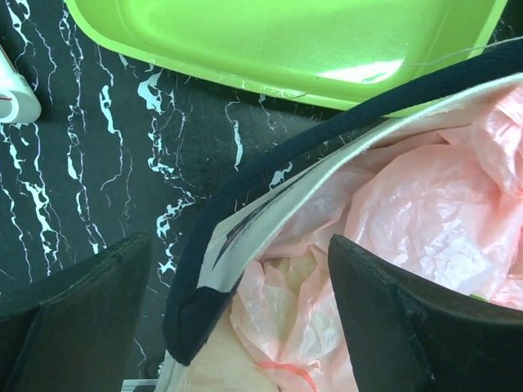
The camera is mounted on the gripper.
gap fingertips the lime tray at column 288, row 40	279 millimeters
